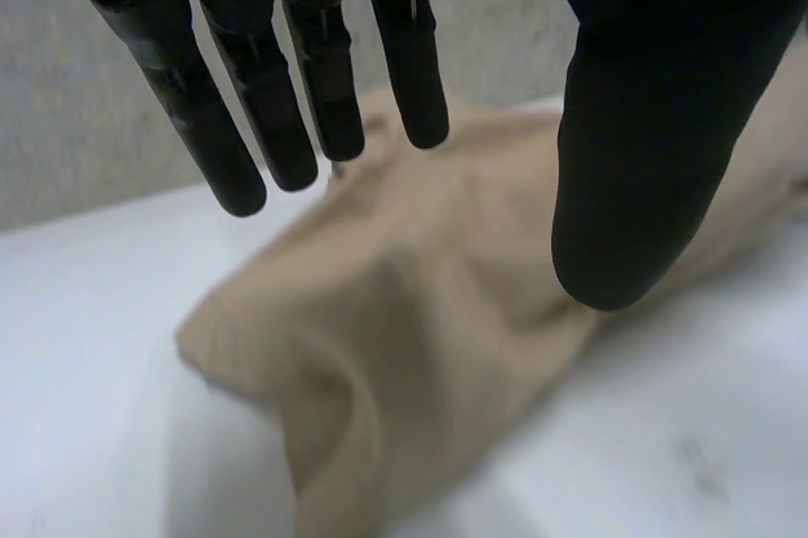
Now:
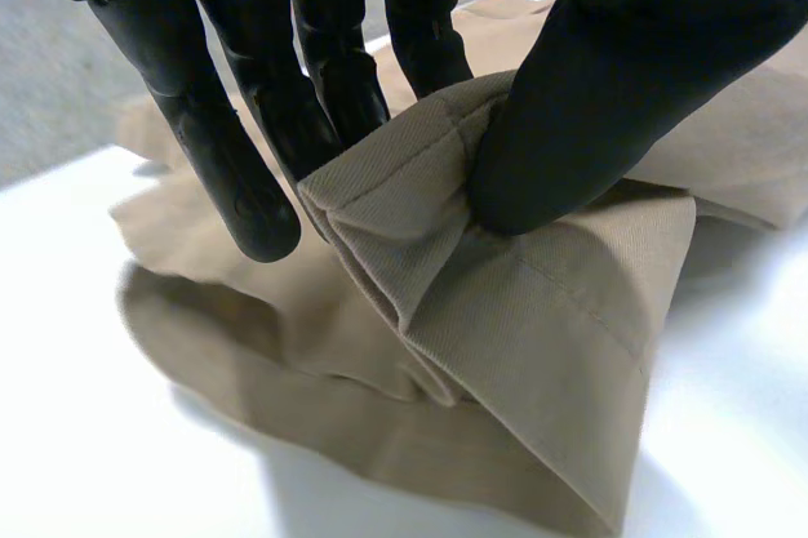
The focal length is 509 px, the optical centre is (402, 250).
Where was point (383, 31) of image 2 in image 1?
hidden
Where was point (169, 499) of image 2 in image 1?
out of view
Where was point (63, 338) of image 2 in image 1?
[99, 387]
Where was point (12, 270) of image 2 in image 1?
[46, 309]
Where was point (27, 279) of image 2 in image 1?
[62, 320]
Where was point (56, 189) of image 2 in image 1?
[94, 232]
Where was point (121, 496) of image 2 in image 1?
out of view
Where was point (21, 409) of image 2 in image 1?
[49, 460]
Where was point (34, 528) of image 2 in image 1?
out of view
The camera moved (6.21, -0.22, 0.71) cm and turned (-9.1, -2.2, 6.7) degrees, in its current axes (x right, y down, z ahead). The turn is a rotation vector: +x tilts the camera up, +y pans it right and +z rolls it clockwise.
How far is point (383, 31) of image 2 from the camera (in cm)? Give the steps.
In image 1: hidden, so can't triangulate
Estimated depth ≈ 76.3 cm
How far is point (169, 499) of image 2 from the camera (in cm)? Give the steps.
In image 1: out of view, so can't triangulate
Estimated depth ≈ 28.1 cm
